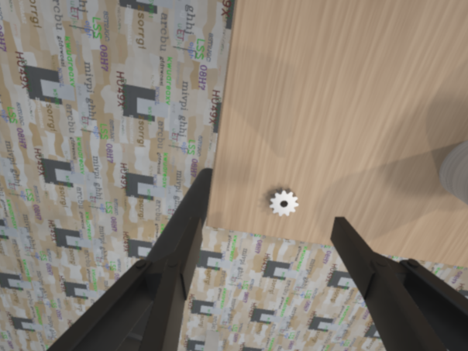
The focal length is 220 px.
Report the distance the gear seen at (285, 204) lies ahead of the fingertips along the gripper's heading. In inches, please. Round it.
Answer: ~3 inches.
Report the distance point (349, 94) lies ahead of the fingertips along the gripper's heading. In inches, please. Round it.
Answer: ~3 inches.
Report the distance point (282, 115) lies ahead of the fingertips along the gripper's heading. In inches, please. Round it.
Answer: ~3 inches.
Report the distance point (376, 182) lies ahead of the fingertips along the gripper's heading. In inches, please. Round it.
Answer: ~3 inches.
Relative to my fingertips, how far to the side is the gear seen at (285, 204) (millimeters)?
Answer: 26 millimeters to the right.
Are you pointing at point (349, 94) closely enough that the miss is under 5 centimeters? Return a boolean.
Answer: False
